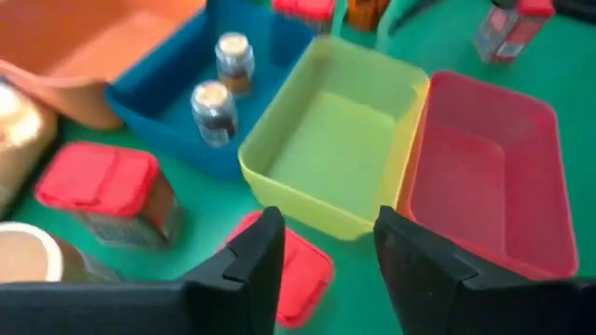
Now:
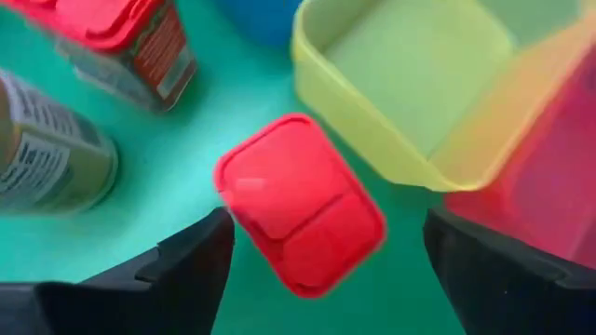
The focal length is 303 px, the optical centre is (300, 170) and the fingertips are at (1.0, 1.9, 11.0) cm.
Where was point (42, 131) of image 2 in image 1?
[99, 276]
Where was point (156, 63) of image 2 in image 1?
[160, 214]
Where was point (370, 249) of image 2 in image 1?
[329, 281]
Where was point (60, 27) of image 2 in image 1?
[101, 211]
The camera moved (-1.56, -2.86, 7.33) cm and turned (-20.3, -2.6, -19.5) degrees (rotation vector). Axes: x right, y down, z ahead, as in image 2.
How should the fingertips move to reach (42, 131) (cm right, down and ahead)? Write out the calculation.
In image 1: (99, 276)
Lens distortion: small
With the camera's turn undone = (99, 276) rotated by (20.3, 2.6, 19.5) degrees = (117, 99)
Parallax in x = 117 - 42 = 75 px
Pixels from centre = 117 - 300 = -183 px
Depth = (focal length * move right - pixels from centre * move ahead) / parallax = (303 * (-1.56) - (-183) * 7.33) / 75 = (-472.68 - (-1341.39)) / 75 = 868.71 / 75 = 11.6 cm
Right of the camera = (x - centre x) * depth / focal length = (42 - 300) * 11.6 / 303 = -9.9 cm
Down from the camera = (y - centre y) * depth / focal length = (131 - 170) * 11.6 / 303 = -1.5 cm
Offset = (right, down, depth) - fingertips = (-9.9, -1.5, 11.6) - (1.0, 1.9, 11.0) = (-10.9, -3.4, 0.6) cm
Between the fingers? no
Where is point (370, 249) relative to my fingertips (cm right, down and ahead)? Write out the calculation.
In image 1: (329, 281)
Lens distortion: small
With the camera's turn undone = (329, 281) rotated by (20.3, 2.6, 19.5) degrees = (322, 176)
Parallax in y = 176 - 249 = -73 px
Pixels from centre = 176 - 170 = 6 px
Depth = (focal length * move down - pixels from centre * move ahead) / parallax = (303 * (-2.86) - 6 * 7.33) / (-73) = (-866.58 - 43.98) / (-73) = -910.56 / (-73) = 12.5 cm
Right of the camera = (x - centre x) * depth / focal length = (370 - 300) * 12.5 / 303 = 2.9 cm
Down from the camera = (y - centre y) * depth / focal length = (249 - 170) * 12.5 / 303 = 3.3 cm
Offset = (right, down, depth) - fingertips = (2.9, 3.3, 12.5) - (1.0, 1.9, 11.0) = (1.9, 1.4, 1.5) cm
Between the fingers? no
